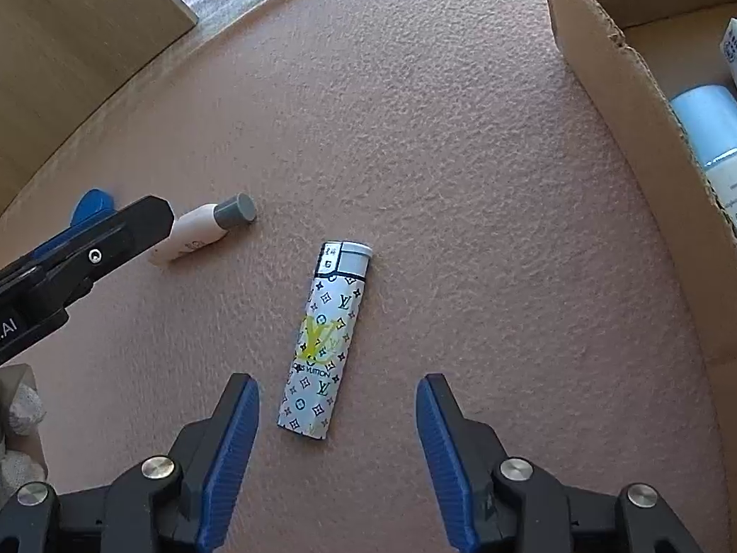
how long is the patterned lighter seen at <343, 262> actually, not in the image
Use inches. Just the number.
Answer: 3.2
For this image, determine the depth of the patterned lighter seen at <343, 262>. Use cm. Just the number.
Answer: 18.1
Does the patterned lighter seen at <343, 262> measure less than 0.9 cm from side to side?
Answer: No
